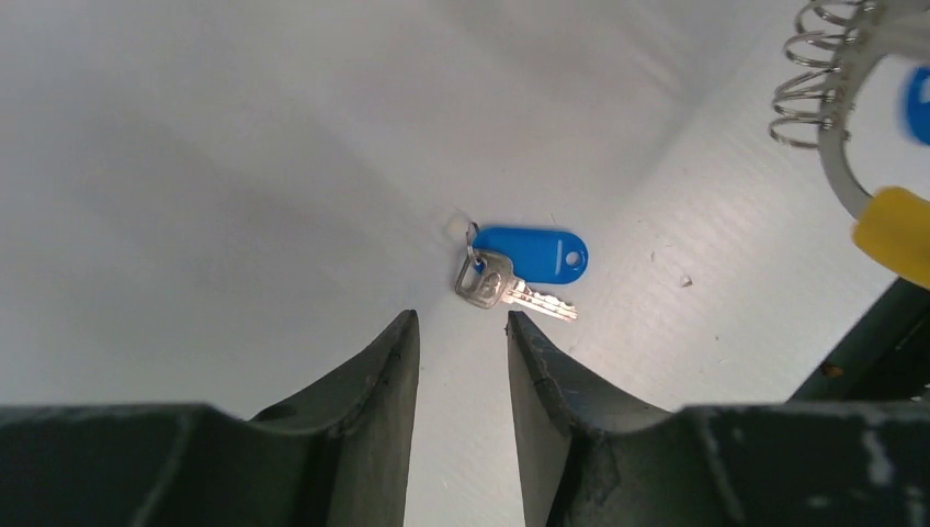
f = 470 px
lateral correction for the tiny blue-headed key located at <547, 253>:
right: 3.5 centimetres
